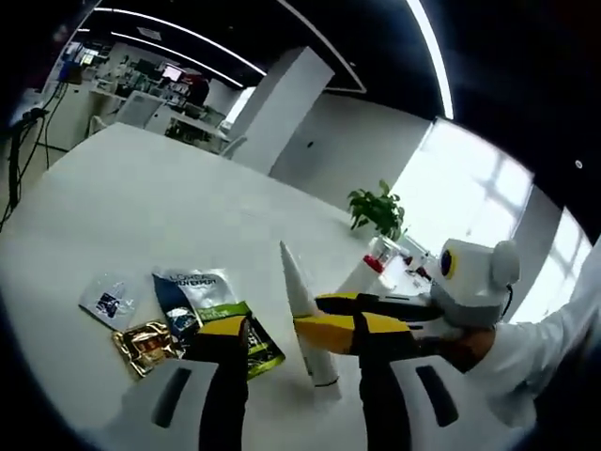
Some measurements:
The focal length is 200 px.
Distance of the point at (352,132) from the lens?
Roughly 10.0 ft
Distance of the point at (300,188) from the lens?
Roughly 11.3 ft
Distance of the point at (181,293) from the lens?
Roughly 0.6 ft
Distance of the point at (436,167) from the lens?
Roughly 7.2 ft
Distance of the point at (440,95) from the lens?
Roughly 5.2 ft
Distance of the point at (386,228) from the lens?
Roughly 3.4 ft
